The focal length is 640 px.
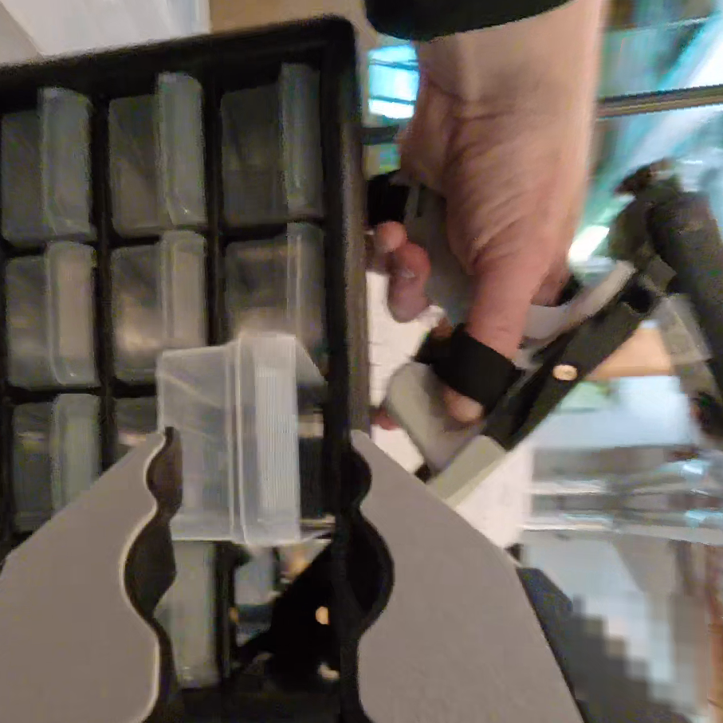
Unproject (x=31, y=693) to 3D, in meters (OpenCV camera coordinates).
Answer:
(-0.037, 0.037, 0.062)

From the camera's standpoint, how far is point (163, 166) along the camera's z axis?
0.254 metres

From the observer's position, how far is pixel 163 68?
0.877 ft

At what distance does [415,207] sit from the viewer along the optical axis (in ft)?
1.048

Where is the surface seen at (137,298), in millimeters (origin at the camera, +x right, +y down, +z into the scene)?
(-91, -24, 258)

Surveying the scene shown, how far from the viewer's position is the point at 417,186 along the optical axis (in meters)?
0.321

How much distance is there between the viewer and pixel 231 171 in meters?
0.272

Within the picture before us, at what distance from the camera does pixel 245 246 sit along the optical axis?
265 mm

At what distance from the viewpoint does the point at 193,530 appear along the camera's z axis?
0.157m

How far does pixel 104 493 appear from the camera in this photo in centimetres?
10.1

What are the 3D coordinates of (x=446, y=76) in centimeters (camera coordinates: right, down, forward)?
(2.8, -10.1, 27.6)

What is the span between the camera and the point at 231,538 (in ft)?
0.512
